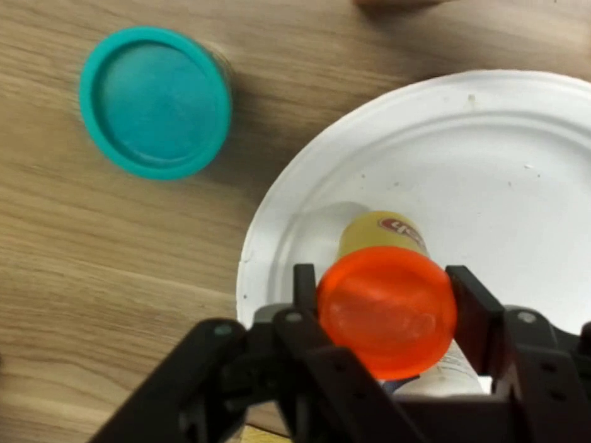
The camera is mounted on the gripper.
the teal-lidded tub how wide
roughly 5.1 centimeters

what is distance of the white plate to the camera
21.7 centimeters.

